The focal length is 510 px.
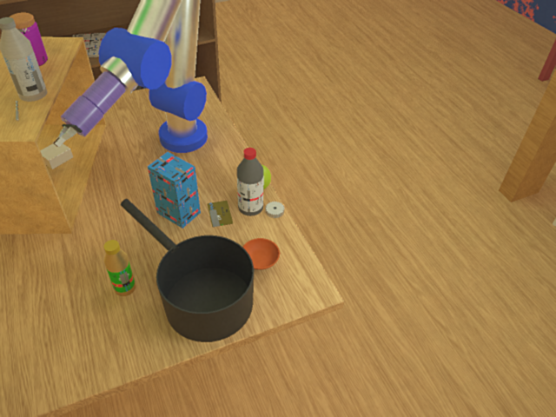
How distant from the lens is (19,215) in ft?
3.953

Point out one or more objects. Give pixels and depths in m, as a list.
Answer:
- bottle (21, 62): 1.080 m
- card (220, 214): 1.315 m
- bowl (262, 253): 1.225 m
- box (175, 189): 1.182 m

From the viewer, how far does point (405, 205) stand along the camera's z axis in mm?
2643

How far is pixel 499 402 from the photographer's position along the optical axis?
1.928 m

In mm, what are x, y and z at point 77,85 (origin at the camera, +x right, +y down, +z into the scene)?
(-571, -351, 1449)

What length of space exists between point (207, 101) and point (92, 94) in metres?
0.611

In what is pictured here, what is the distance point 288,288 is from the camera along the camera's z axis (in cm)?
116.0

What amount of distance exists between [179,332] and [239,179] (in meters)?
0.389

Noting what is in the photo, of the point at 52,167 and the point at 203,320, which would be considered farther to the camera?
the point at 52,167

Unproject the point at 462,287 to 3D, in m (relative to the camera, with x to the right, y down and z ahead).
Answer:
(0.832, 0.358, 2.290)

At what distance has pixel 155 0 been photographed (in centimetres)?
113.5

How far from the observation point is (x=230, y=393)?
6.314ft

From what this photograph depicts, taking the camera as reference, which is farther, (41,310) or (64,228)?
(64,228)

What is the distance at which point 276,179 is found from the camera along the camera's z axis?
108.43 inches

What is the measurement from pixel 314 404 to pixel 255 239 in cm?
96.4

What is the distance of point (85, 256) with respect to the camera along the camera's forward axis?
3.963 ft

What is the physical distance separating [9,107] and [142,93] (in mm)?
596
